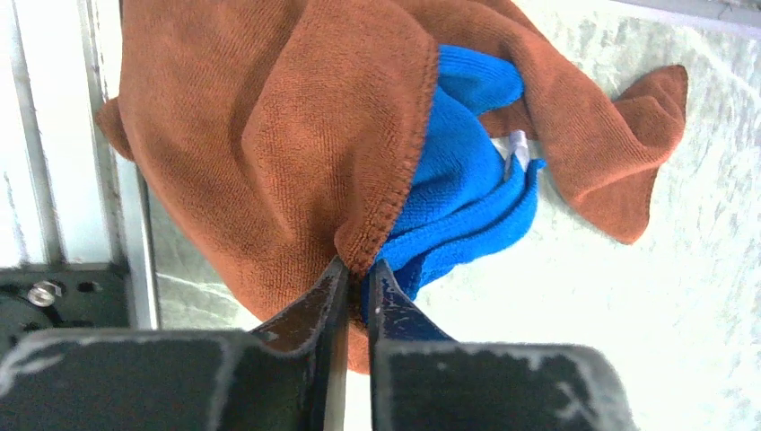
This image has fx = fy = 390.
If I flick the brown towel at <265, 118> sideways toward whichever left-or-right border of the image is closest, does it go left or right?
left
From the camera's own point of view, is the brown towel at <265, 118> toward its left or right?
left
